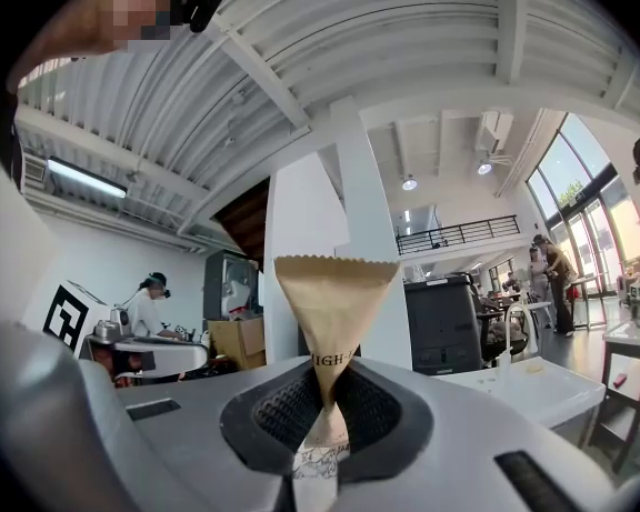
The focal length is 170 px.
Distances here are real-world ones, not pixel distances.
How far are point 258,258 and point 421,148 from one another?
5.681 metres

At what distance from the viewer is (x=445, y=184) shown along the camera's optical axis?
5.018m

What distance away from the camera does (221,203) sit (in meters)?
2.057

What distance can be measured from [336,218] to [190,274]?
10.233 ft

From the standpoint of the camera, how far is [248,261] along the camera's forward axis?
2.154m

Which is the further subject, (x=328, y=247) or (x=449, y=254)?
(x=449, y=254)

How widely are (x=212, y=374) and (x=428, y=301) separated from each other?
1455mm

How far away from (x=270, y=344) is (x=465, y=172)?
24.763 feet

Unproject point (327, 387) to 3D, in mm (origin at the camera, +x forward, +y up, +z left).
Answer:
(83, -78, -3)

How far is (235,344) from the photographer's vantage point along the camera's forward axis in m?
1.078

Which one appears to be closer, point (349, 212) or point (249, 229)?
point (349, 212)

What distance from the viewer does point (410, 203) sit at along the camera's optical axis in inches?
220.89

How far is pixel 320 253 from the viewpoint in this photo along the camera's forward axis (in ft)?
6.913

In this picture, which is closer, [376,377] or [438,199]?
[376,377]

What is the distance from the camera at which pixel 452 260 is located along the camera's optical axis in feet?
15.547

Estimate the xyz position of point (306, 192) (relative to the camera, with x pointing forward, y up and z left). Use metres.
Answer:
(2.147, 0.830, 0.187)

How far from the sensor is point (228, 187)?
70.80 inches

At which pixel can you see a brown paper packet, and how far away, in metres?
(331, 298), 0.079 metres
